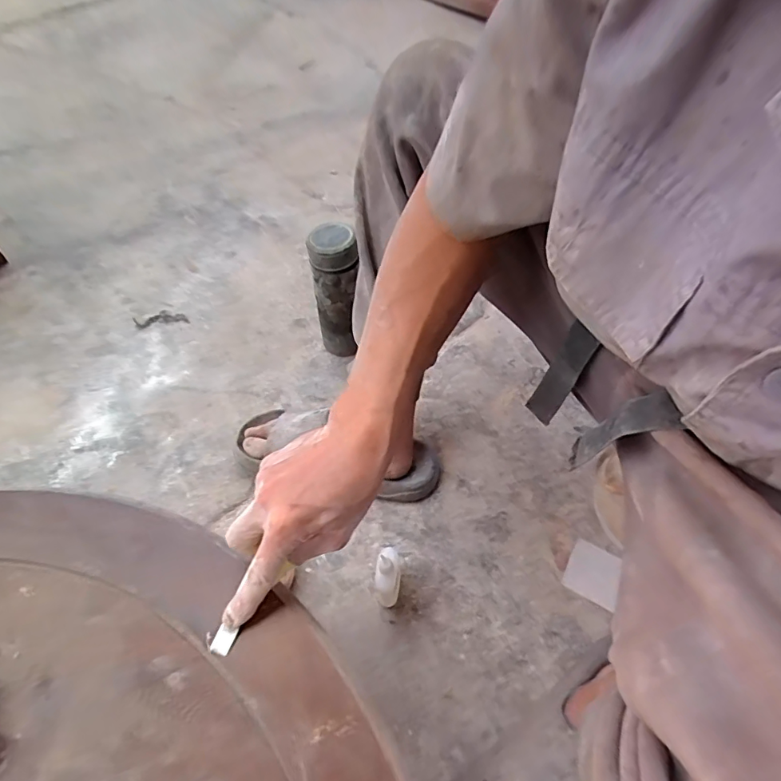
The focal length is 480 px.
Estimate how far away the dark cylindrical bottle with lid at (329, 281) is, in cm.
72.9
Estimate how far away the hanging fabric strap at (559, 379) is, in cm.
43.9
